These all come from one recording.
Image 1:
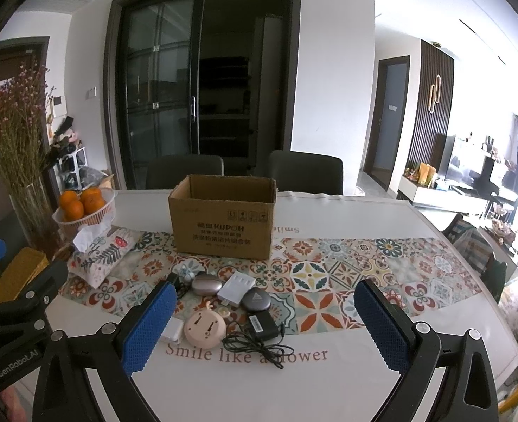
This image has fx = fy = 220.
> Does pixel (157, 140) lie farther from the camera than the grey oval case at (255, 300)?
Yes
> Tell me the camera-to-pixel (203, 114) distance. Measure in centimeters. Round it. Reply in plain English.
In camera coordinates, pixel (203, 114) has a depth of 166cm.
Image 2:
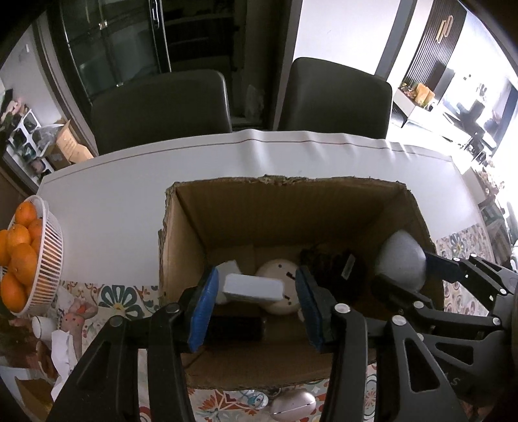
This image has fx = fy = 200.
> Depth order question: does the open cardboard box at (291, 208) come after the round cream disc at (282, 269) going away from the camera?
No
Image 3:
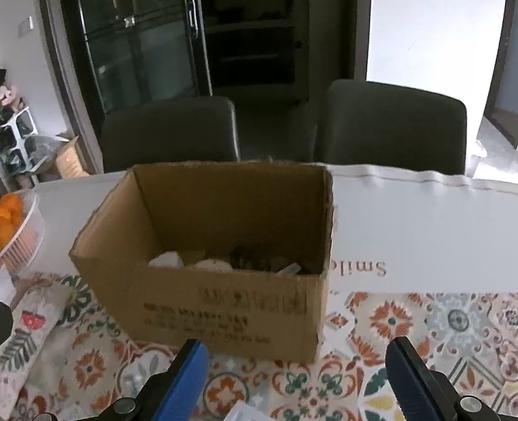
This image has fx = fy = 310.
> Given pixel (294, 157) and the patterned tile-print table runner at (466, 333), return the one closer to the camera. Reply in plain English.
Between the patterned tile-print table runner at (466, 333) and pixel (294, 157), the nearer to the camera turns out to be the patterned tile-print table runner at (466, 333).
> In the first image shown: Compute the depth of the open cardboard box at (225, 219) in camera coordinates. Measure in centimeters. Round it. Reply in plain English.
The open cardboard box at (225, 219) has a depth from the camera of 45cm.
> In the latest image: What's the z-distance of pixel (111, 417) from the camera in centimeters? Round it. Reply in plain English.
Seen from the camera, pixel (111, 417) lies at a depth of 6cm.
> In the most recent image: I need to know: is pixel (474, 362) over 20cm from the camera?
Yes
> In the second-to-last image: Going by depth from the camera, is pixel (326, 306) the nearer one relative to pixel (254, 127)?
Yes
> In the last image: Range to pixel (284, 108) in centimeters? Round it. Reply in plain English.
Pixel (284, 108) has a depth from the camera of 266cm.
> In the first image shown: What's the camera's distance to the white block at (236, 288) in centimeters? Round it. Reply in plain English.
The white block at (236, 288) has a depth from the camera of 41cm.
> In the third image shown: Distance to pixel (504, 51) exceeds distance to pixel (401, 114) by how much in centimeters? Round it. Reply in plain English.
Compared with pixel (401, 114), pixel (504, 51) is farther from the lens by 164cm.
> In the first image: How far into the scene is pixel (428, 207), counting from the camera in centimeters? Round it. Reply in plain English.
Pixel (428, 207) has a depth from the camera of 223cm.
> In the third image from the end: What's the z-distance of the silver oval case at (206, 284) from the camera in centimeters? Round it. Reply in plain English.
The z-distance from the camera to the silver oval case at (206, 284) is 40cm.
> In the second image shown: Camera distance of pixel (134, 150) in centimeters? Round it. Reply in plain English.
The distance between the lens and pixel (134, 150) is 36cm.
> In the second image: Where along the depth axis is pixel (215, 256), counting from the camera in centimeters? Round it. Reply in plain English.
From where the picture was taken, pixel (215, 256) is about 26cm away.
